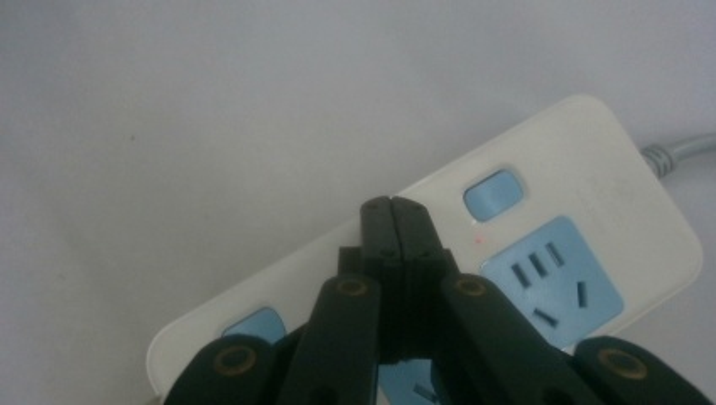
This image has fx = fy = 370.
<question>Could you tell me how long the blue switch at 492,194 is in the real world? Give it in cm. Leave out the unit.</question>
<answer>1.9</answer>
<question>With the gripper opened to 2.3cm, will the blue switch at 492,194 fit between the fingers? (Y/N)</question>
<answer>Y</answer>
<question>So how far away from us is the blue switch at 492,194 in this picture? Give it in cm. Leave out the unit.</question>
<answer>11.4</answer>
